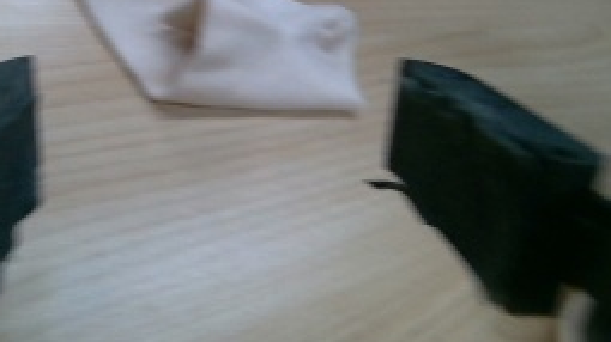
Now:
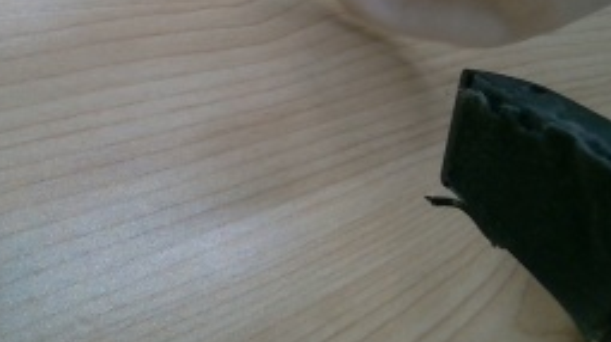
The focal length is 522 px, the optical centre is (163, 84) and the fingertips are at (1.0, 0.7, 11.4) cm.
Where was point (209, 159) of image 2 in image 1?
[234, 174]
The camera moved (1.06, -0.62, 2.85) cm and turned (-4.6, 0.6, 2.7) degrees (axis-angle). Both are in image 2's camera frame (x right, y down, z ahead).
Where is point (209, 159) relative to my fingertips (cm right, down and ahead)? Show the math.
Match in image 1: (234, 174)
Lens distortion: small
Without the rotation = (234, 174) rotated by (4.6, -0.6, -2.7) degrees = (231, 128)
Disparity in y = 128 − 159 = -31 px
Pixels from centre = 128 − 84 = 44 px
Depth = (focal length × move down − pixels from centre × move ahead) / disparity = (522 × (-0.62) − 44 × 2.85) / (-31) = (-323.64 − 125.4) / (-31) = -449.04 / (-31) = 14.5 cm
Right of the camera = (x − centre x) × depth / focal length = (209 − 163) × 14.5 / 522 = 1.3 cm
Down from the camera = (y − centre y) × depth / focal length = (159 − 84) × 14.5 / 522 = 2.1 cm
Offset = (right, down, depth) − fingertips = (1.3, 2.1, 14.5) − (1.0, 0.7, 11.4) = (0.3, 1.4, 3.1) cm
Between the fingers? no
